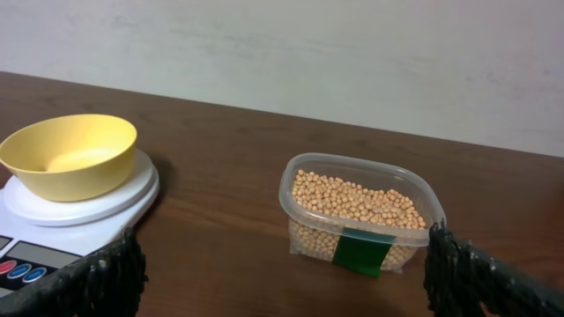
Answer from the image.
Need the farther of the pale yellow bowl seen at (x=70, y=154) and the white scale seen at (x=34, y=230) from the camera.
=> pale yellow bowl
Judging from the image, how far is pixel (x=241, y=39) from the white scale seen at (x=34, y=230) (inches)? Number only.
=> 17.1
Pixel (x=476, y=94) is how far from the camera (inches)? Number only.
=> 21.3
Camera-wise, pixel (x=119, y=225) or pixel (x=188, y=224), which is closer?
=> pixel (x=119, y=225)
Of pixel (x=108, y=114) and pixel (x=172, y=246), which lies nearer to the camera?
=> pixel (x=172, y=246)
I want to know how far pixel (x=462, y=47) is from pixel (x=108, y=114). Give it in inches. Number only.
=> 26.0
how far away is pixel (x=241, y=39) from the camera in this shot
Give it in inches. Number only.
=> 21.4
